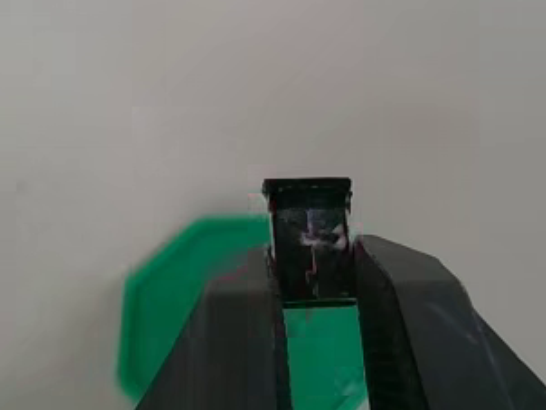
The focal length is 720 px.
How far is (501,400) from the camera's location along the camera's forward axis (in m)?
0.066

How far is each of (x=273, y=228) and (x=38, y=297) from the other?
0.197ft

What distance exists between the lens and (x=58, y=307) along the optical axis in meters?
0.135

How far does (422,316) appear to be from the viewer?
0.074 meters

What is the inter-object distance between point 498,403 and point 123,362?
7.8 cm

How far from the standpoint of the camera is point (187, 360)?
70 mm

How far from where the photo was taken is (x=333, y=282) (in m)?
0.099

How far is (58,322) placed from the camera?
133mm

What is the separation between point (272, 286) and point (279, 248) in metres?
0.019

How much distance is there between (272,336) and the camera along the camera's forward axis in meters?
0.071

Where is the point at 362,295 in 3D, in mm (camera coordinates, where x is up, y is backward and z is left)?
(-12, -95, -12)

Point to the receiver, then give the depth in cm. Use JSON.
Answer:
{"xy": [310, 237], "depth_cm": 10.0}

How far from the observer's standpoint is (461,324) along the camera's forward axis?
72mm

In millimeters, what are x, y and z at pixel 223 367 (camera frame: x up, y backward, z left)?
(-15, -68, 5)
